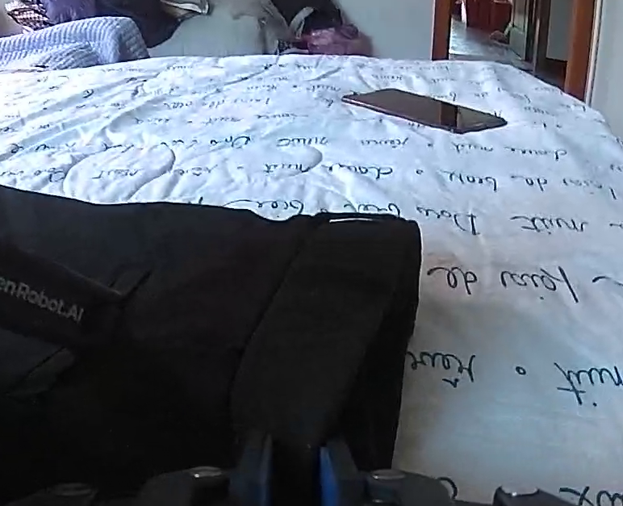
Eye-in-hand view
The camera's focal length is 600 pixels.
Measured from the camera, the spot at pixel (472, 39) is 398.7cm away.
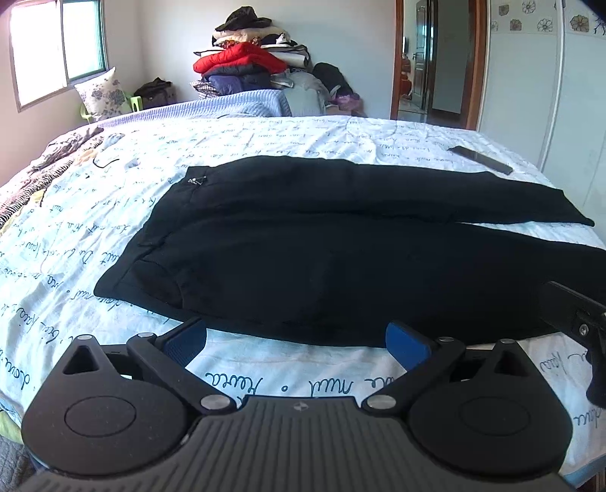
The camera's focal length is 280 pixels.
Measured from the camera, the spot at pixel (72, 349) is 7.0cm away.
